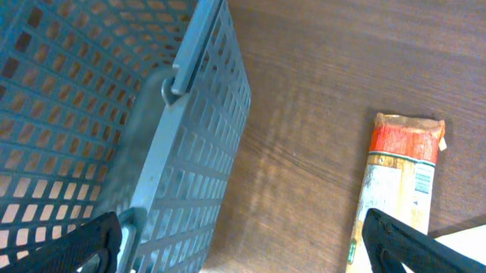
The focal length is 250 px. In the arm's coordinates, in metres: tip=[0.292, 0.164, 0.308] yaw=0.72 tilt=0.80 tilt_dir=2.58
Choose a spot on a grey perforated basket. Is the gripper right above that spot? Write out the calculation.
Grey perforated basket: at (125, 88)
Spot straight below the gripper: (298, 216)
Error right in the picture ~ -0.297 m
Error up in the picture ~ 0.225 m
Picture right, in the arm's axes = (cos(yaw), sin(yaw)) = (cos(0.72), sin(0.72)) = (0.752, 0.659)
Picture up, in the arm's axes = (-sin(yaw), cos(yaw)) = (-0.659, 0.752)
Move = error right * picture right + error up * picture up = -0.297 * (0.752, 0.659) + 0.225 * (-0.659, 0.752) = (-0.372, -0.027) m
Target = tip + move = (0.292, 0.164) + (-0.372, -0.027) = (-0.080, 0.137) m
Length of the move = sqrt((-0.372)**2 + (-0.027)**2) = 0.373 m
Lined up (within 0.02 m)? 0.373 >= 0.02, so no
